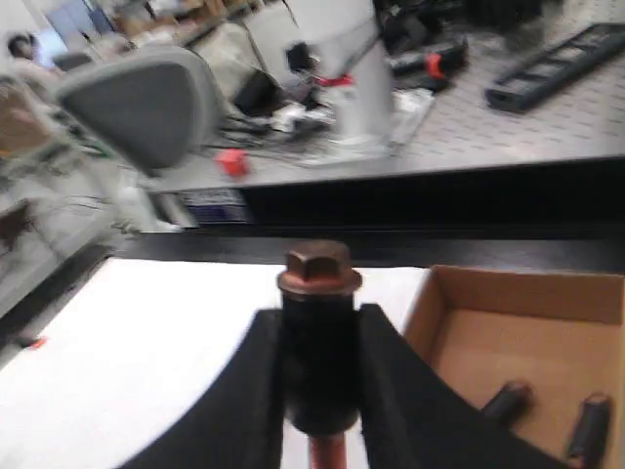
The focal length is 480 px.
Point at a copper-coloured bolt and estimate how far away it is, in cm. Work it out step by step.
Location: (319, 271)
Opposite edges: (319, 240), (319, 295)
Apparent size = 295 - 240 = 55 px
True size ≈ 1.3 cm
Depth = focal length · true size / apparent size = 480 · 1.3 / 55 = 11.3 cm
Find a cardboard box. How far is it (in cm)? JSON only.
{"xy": [489, 327], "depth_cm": 42.3}
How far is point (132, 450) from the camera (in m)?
0.487
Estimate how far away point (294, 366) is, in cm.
10.8
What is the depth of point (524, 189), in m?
0.511
